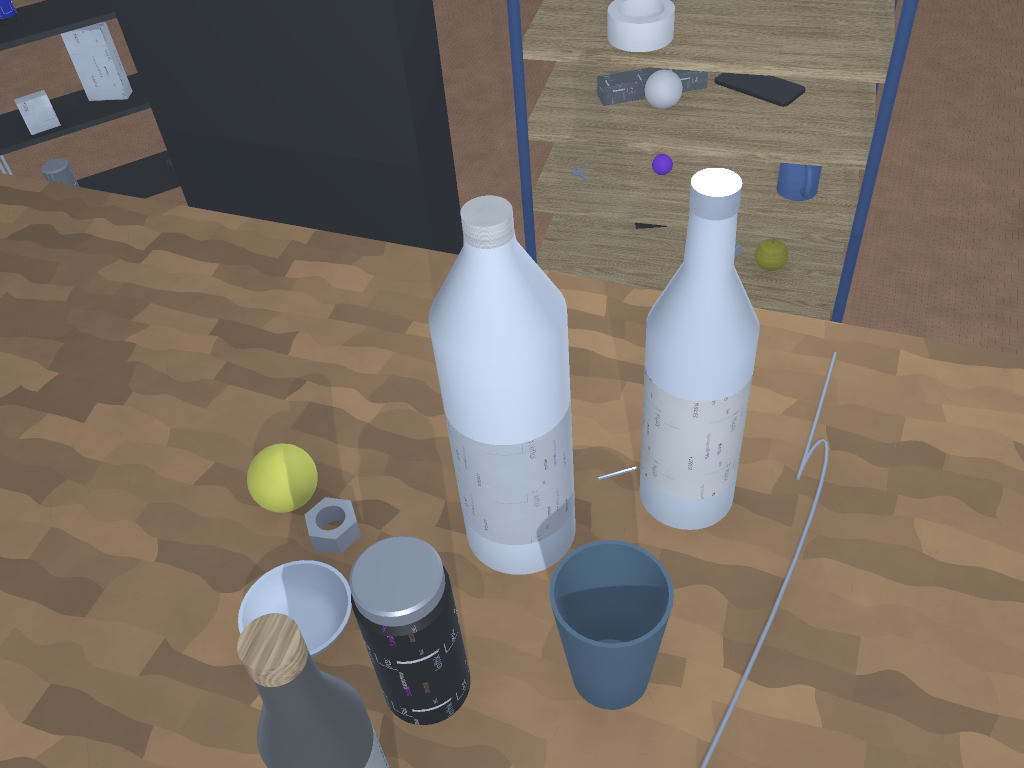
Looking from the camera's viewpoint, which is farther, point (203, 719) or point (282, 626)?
point (203, 719)

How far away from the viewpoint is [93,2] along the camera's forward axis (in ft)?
7.37

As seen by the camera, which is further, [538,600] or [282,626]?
[538,600]

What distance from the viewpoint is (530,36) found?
162.6 cm

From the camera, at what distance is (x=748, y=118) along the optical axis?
66.42 inches

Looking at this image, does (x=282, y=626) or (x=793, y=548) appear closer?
(x=282, y=626)

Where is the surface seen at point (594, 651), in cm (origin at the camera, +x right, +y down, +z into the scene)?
(5.0, 16.4, 58.6)

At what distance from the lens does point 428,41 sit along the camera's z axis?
1809mm

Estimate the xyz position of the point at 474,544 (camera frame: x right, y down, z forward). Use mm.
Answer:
(-29, 125, 744)

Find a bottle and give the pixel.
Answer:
(304, 703)

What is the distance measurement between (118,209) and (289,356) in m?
0.36

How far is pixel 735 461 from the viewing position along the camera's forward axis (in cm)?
72.2

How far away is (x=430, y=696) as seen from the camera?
0.63 m

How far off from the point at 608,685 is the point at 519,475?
0.489ft

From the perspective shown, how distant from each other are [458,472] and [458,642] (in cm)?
12.3

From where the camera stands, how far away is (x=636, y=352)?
903mm

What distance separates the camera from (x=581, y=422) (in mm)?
847

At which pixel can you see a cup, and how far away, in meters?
(611,611), 0.673 meters

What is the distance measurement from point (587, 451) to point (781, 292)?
1126 millimetres
